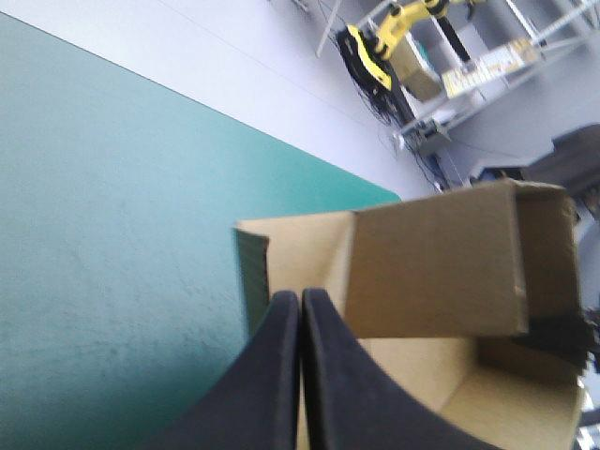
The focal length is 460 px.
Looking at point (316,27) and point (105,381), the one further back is point (316,27).
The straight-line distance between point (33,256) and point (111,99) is 0.19 m.
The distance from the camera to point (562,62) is 3.40 m.
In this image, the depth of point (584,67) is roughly 3.32 m.
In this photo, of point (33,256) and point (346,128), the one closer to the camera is point (33,256).
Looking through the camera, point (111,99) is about 0.47 m away.
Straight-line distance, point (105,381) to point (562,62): 3.87 m.
